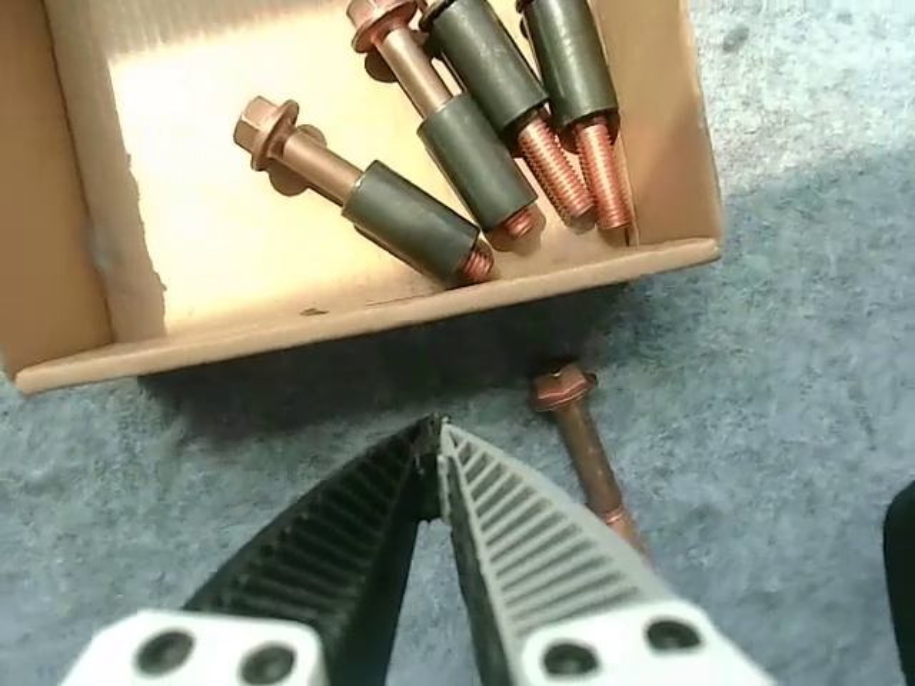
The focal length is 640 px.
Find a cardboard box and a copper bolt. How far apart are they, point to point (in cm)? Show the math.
Cardboard box: at (153, 256), depth: about 17.8 cm
Copper bolt: at (605, 182), depth: about 18.3 cm
Difference across the image: about 12.8 cm
Depth difference = 18.3 - 17.8 = 0.5 cm
Straight-line distance = sqrt(difference across the image^2 + depth difference^2) = sqrt(12.8^2 + 0.5^2) = 12.8 cm
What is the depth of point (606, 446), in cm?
19.6
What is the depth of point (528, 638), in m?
0.078
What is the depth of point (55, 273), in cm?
15.2
